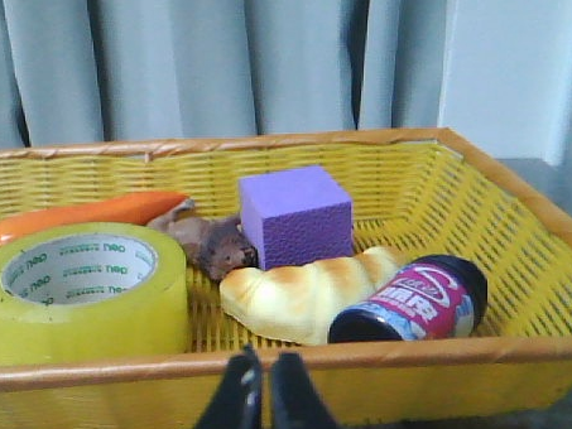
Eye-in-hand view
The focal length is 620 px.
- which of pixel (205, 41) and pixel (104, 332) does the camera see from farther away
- Probably pixel (205, 41).
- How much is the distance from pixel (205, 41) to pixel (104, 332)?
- 39.3cm or so.
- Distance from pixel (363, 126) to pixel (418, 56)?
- 8.8cm
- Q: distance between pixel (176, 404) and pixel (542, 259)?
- About 20.6cm, straight-line.
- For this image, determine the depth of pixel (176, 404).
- About 25.1cm.
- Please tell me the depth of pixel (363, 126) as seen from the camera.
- Roughly 65.9cm.
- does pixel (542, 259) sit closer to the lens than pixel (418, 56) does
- yes
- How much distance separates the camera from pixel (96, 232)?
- Roughly 36.7cm from the viewpoint.
